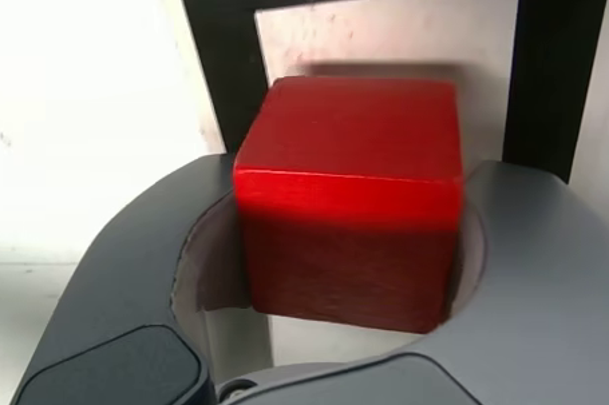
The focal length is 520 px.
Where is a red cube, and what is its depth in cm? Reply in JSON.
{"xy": [354, 199], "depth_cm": 9.2}
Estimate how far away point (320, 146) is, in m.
0.098
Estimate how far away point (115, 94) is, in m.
0.156
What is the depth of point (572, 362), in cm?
6.0
